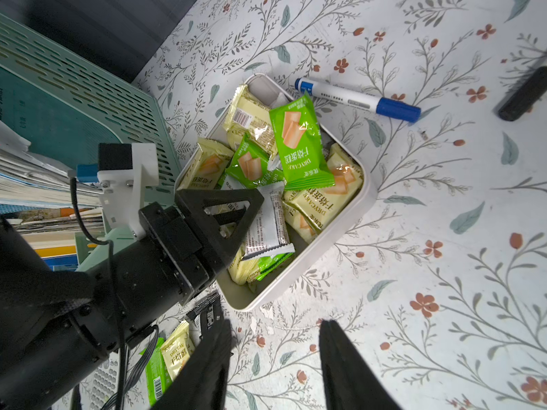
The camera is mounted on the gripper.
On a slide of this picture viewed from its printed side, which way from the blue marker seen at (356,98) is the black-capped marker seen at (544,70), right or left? right
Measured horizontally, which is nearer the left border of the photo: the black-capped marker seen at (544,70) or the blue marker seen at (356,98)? the blue marker
